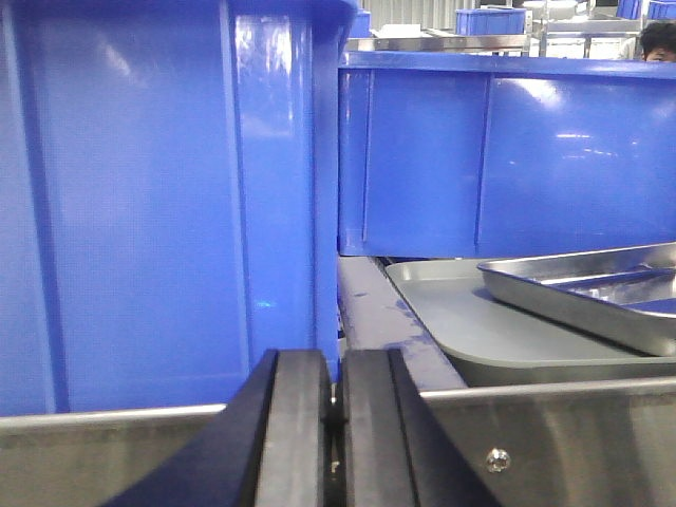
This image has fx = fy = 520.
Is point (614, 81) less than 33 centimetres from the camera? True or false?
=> false
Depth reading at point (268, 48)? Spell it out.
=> nineteen centimetres
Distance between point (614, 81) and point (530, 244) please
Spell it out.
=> sixteen centimetres
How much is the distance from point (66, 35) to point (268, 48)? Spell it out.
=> seven centimetres
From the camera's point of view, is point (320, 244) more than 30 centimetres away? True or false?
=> false
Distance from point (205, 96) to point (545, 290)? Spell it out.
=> twenty-five centimetres
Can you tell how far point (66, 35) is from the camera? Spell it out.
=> eighteen centimetres
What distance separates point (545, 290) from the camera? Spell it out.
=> thirty-three centimetres
